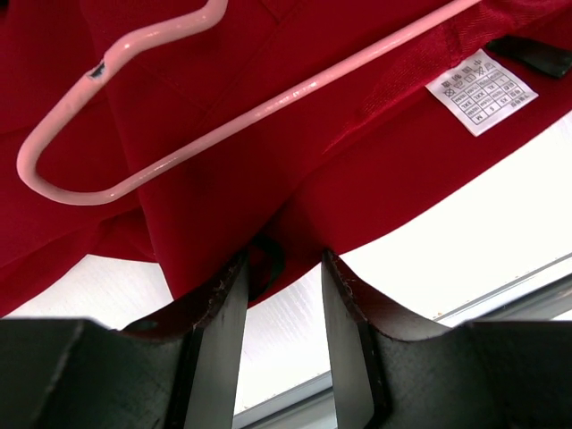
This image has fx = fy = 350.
Find x, y, z, in centimetres, such that the white care label is at the fingertip point plus (x, y, z) along the camera axes x forward, y left, z up. (-0.8, -8.1, 6.9)
